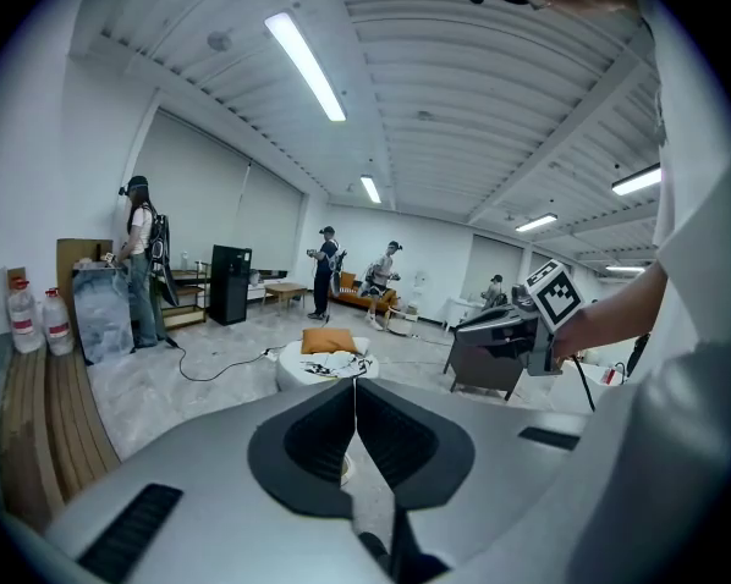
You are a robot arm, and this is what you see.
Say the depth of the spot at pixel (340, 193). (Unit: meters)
4.61 metres

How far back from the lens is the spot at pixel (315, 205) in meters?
4.33 metres

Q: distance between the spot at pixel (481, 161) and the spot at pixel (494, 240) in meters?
2.98 metres

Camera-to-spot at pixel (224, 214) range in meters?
2.26 metres

